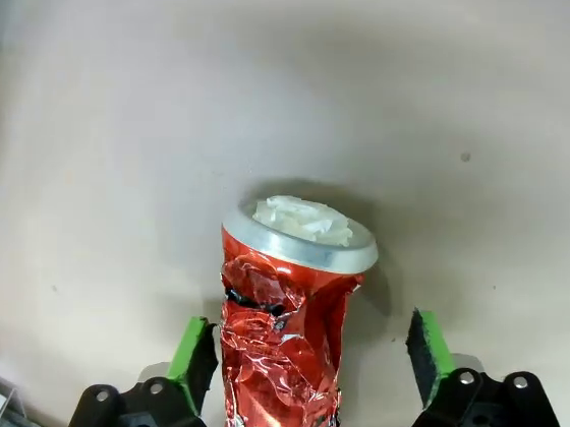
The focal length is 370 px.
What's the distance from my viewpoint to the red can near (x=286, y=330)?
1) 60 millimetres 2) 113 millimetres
2)
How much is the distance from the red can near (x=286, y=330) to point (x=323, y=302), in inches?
0.6 inches
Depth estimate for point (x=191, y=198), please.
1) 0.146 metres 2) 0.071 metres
1)
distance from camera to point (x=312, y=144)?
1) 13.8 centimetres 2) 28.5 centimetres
1)
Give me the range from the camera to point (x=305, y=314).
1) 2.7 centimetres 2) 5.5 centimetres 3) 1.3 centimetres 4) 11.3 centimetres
4)
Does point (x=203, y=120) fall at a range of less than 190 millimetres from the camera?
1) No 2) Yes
2)
